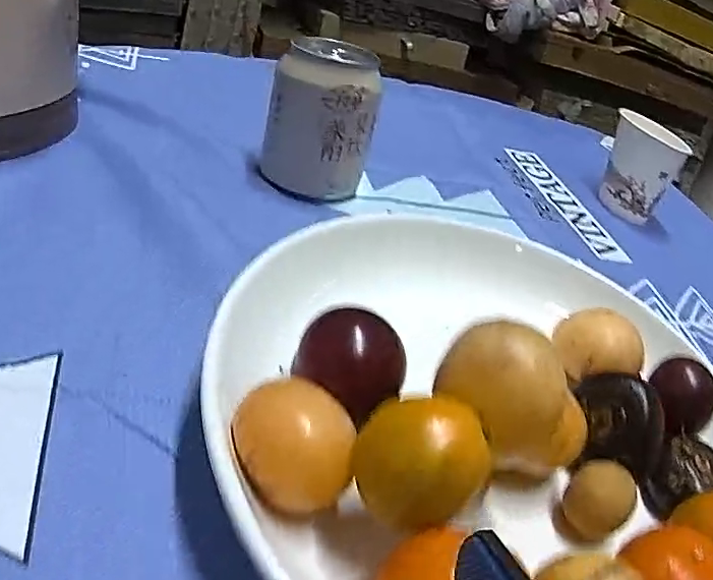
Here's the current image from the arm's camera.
Give me the range from the camera to the surface at 589,480. Answer in inches. Answer in JSON. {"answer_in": 8.0}
Camera-to-surface at 656,17 range, in inches? Answer in JSON. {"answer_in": 52.2}
Is the surface at 354,60 more distant from the camera than 30 in? Answer in JSON. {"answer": false}
From where this photo was taken, how far away is the surface at 124,275, in inches? Answer in JSON. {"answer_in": 10.6}
Of the surface at 646,570 and the surface at 456,35, which one is farther from the camera? Answer in JSON. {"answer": "surface at 456,35"}
How much distance lies between the surface at 589,480 and the surface at 456,35, point to point, in inches? Answer in JSON. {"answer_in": 52.8}
What distance separates the surface at 522,432 from the camera, in inches? Answer in JSON. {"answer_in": 7.0}
How far apart are the surface at 656,17 and the surface at 646,570 in real space, point to point, in inches? Answer in JSON. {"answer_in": 61.0}
